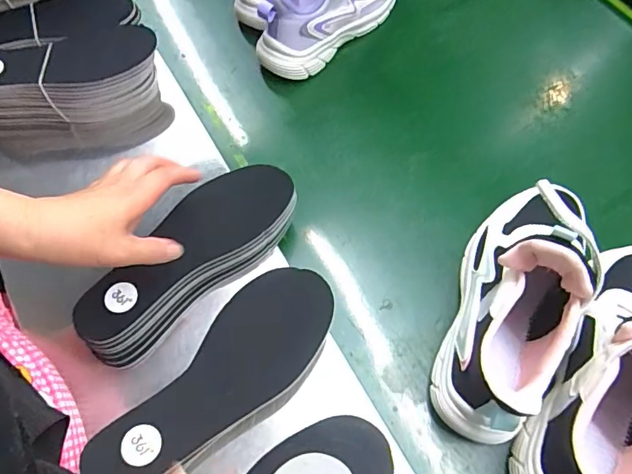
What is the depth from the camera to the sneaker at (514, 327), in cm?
38.7
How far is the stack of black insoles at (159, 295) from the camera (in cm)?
43.7
